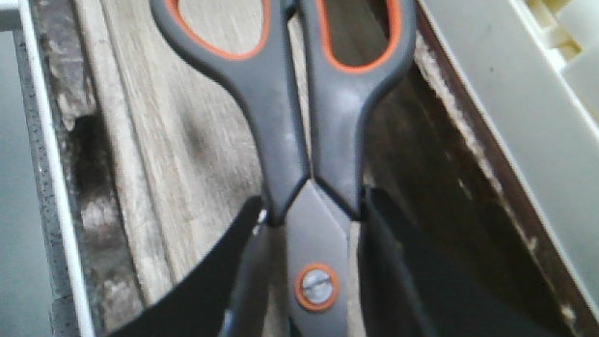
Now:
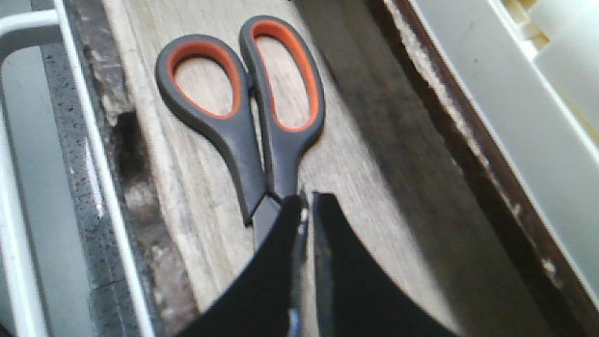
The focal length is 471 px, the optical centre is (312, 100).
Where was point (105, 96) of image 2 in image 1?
[62, 95]
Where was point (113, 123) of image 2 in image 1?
[69, 127]
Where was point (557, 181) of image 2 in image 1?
[581, 212]
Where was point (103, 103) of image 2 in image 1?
[59, 104]
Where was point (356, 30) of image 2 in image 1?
[353, 29]
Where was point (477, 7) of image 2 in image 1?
[497, 8]
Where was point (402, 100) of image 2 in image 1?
[400, 107]
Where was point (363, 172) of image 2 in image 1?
hidden
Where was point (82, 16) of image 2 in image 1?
[41, 0]
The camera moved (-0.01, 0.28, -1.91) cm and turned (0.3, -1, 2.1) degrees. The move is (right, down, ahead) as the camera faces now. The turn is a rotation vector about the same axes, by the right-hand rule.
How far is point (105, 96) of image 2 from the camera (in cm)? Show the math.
In image 1: (62, 95)
Lens distortion: small
Corrected for the turn = (62, 95) rotated by (-0.3, 1, -2.1) degrees = (72, 106)
Parallax in x = 72 − 105 = -33 px
Pixels from centre = 72 − 312 = -240 px
Depth = (focal length × move right − pixels from centre × move ahead) / parallax = (471 × (-0.01) − (-240) × (-1.91)) / (-33) = (-4.71 − 458.4) / (-33) = -463.11 / (-33) = 14.0 cm
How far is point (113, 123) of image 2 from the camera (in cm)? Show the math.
In image 1: (69, 127)
Lens distortion: small
Corrected for the turn = (69, 127) rotated by (-0.3, 1, -2.1) degrees = (80, 138)
Parallax in x = 80 − 113 = -33 px
Pixels from centre = 80 − 312 = -232 px
Depth = (focal length × move right − pixels from centre × move ahead) / parallax = (471 × (-0.01) − (-232) × (-1.91)) / (-33) = (-4.71 − 443.12) / (-33) = -447.83 / (-33) = 13.6 cm
